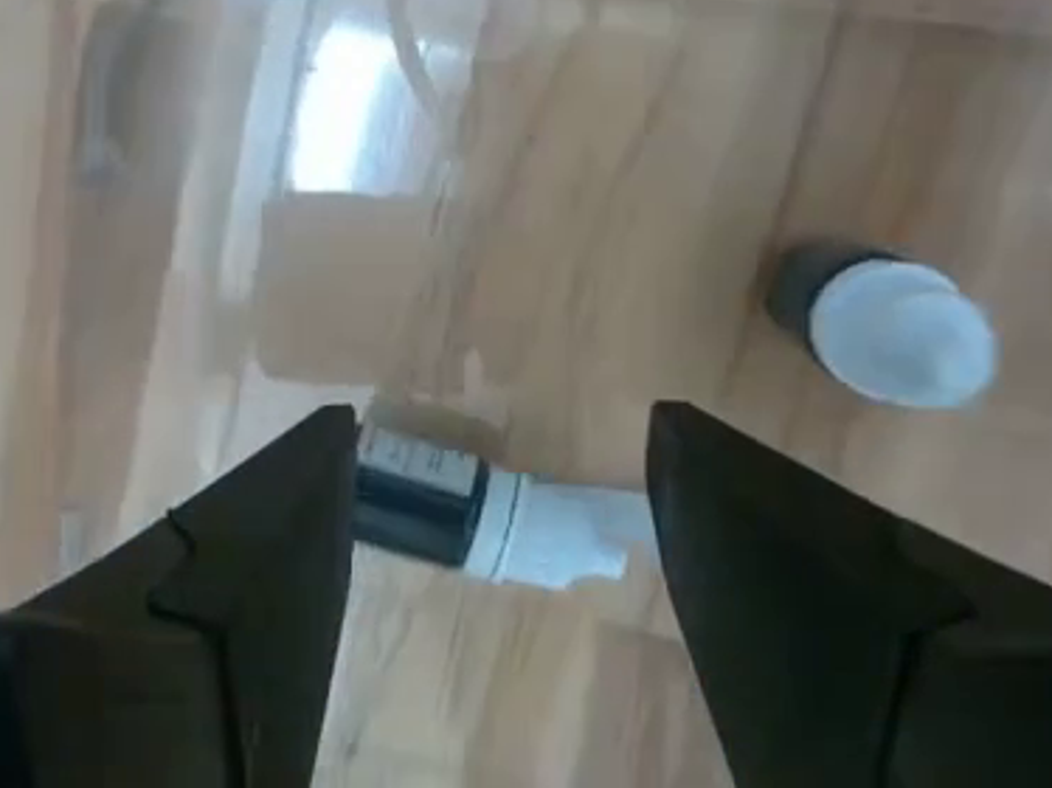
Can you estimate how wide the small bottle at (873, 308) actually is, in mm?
18 mm
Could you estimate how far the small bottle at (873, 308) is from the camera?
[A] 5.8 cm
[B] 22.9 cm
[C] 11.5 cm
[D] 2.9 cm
[C]
